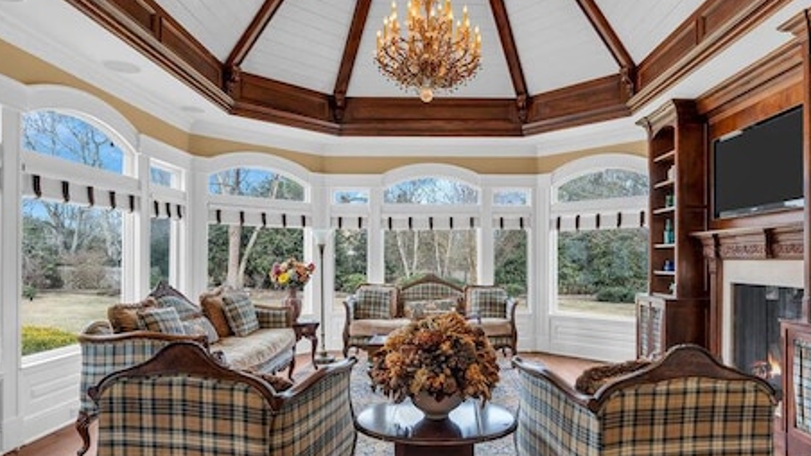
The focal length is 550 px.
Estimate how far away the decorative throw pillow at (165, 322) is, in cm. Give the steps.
Edge pixels: (141, 320), (181, 320)
True size: about 30.7 cm
Apparent size = 181 - 141 = 40 px
Distance from the camera = focal length * true size / apparent size = 550 * 30.7 / 40 = 422.1 cm
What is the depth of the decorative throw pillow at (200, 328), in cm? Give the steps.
Edge pixels: (195, 316), (212, 344)
True size: about 28.6 cm
Apparent size = sqrt((212 - 195)^2 + (344 - 316)^2) = 33 px
Distance from the camera = focal length * true size / apparent size = 550 * 28.6 / 33 = 476.7 cm
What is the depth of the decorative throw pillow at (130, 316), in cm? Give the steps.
Edge pixels: (106, 313), (155, 302)
True size: about 35.8 cm
Apparent size = sqrt((155 - 106)^2 + (313 - 302)^2) = 50 px
Distance from the camera = focal length * true size / apparent size = 550 * 35.8 / 50 = 393.8 cm
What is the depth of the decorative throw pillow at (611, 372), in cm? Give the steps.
Edge pixels: (579, 393), (643, 359)
True size: about 29.0 cm
Apparent size = sqrt((643 - 579)^2 + (393 - 359)^2) = 72 px
Distance from the camera = focal length * true size / apparent size = 550 * 29.0 / 72 = 221.5 cm
